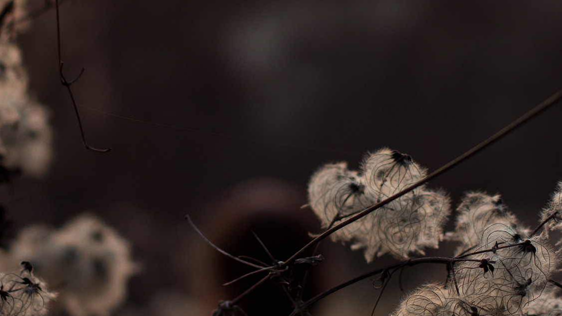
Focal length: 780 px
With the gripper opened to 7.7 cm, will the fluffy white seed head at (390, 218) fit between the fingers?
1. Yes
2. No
1.
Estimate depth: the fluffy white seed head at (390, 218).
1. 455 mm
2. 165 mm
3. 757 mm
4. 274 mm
4.
